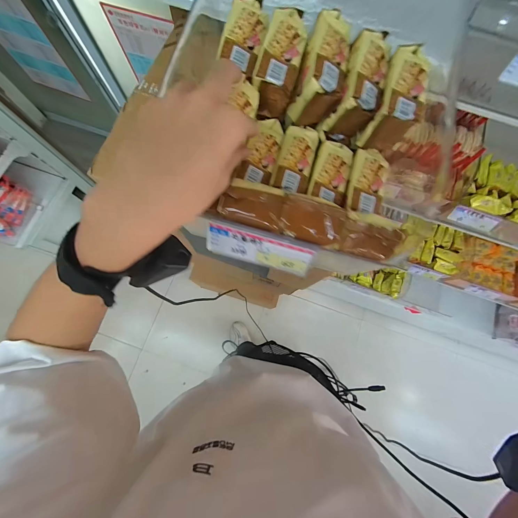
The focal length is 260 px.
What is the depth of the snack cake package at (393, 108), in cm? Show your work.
Edge pixels: (420, 45), (375, 149)
Real span: about 12.7 cm
Apparent span = sqrt((420 - 375)^2 + (149 - 45)^2) = 113 px
Distance from the camera = focal length * real span / apparent span = 260 * 12.7 / 113 = 29.2 cm
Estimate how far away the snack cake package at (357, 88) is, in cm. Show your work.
Edge pixels: (385, 31), (338, 142)
Real span: about 13.8 cm
Apparent span = sqrt((385 - 338)^2 + (142 - 31)^2) = 121 px
Distance from the camera = focal length * real span / apparent span = 260 * 13.8 / 121 = 29.7 cm
